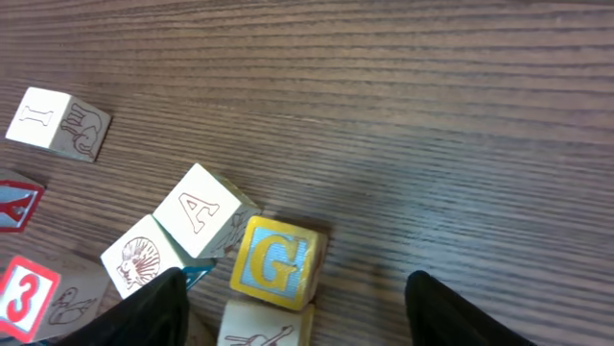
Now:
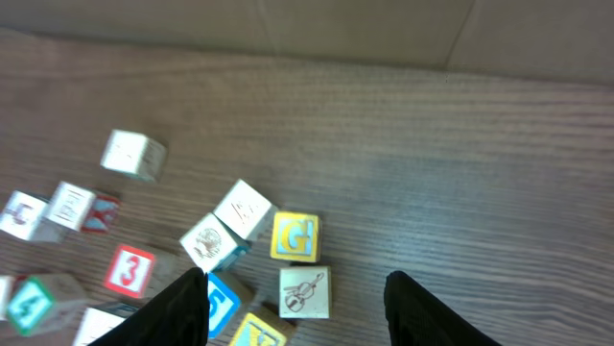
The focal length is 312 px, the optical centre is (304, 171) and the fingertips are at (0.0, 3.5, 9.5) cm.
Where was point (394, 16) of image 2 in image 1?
out of view
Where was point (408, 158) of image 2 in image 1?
[464, 134]
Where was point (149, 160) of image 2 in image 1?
[76, 131]
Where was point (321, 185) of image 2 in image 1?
[326, 174]
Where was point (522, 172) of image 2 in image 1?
out of view
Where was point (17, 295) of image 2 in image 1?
out of view
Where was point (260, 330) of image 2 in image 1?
out of view
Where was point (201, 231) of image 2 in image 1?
[131, 241]
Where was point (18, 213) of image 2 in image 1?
out of view
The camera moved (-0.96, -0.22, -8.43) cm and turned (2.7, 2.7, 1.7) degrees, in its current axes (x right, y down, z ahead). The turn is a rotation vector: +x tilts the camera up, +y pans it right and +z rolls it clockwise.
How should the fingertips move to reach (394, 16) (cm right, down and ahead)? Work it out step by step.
Match in image 1: out of view, so can't triangulate
Depth by eye ~ 21.8 cm
Right of the camera = (x - centre x) * depth / focal length = (394 - 304) * 21.8 / 312 = 6.3 cm
Down from the camera = (y - centre y) * depth / focal length = (16 - 171) * 21.8 / 312 = -10.8 cm
Offset = (right, down, depth) - fingertips = (6.3, -10.8, 21.8) - (0.0, 3.5, 9.5) = (6.3, -14.3, 12.3) cm
If I closed now, would that point be between the fingertips? no
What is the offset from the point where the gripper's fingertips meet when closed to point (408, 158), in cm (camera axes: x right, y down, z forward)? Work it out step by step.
Match in image 1: (464, 134)
Lens distortion: small
Corrected for the turn = (464, 134) rotated by (-2.7, -2.7, -1.7) degrees = (444, 145)
Shift in x = 444 - 408 = 36 px
Pixels from centre = 444 - 304 = 140 px
Depth = (focal length * move right - pixels from centre * move ahead) / shift = (312 * (-0.96) - 140 * (-8.43)) / 36 = (-299.52 - (-1180.2)) / 36 = 880.68 / 36 = 24.5 cm
Right of the camera = (x - centre x) * depth / focal length = (408 - 304) * 24.5 / 312 = 8.2 cm
Down from the camera = (y - centre y) * depth / focal length = (158 - 171) * 24.5 / 312 = -1.0 cm
Offset = (right, down, depth) - fingertips = (8.2, -1.0, 24.5) - (0.0, 3.5, 9.5) = (8.2, -4.5, 15.0) cm
If I closed now, would that point be between the fingertips? no
